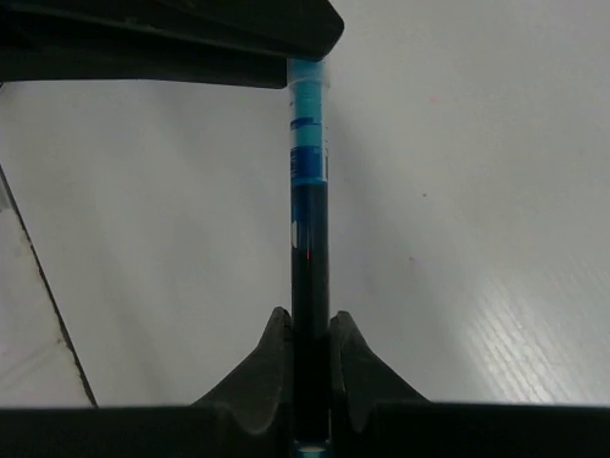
Q: does the point at [389, 249] sit closer to the lens than the point at [1, 61] does
(A) No
(B) Yes
A: A
Q: The point at [239, 156] from the point at [389, 249], distance?
(A) 19.5 inches
(B) 10.1 inches
(C) 2.7 inches
(D) 5.2 inches
A: D
Q: How far is the point at [260, 244] to the point at [267, 153]?
(A) 2.6 inches
(B) 5.8 inches
A: A
Q: The point at [437, 347] is how far from the camera?
(A) 11.7 inches
(B) 4.1 inches
(C) 6.9 inches
A: A
Q: Quick one: depth of the point at [267, 153]?
(A) 6.7 inches
(B) 1.6 inches
(C) 3.3 inches
(D) 13.9 inches
A: D
Q: What's the camera's distance to the point at [488, 239]?
(A) 11.8 inches
(B) 23.8 inches
(C) 48.2 inches
A: A
Q: What's the distance to the point at [239, 156] from the camera position?
(A) 8.1 inches
(B) 14.2 inches
A: B
